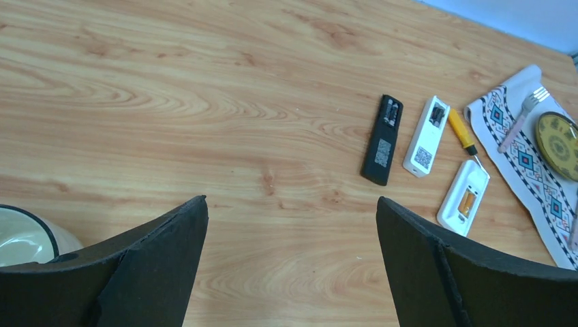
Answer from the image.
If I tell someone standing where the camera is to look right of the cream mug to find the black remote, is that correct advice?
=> yes
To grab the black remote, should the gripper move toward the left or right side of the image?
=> right
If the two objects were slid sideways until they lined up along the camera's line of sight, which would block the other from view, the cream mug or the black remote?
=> the cream mug
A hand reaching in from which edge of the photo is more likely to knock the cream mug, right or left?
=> left
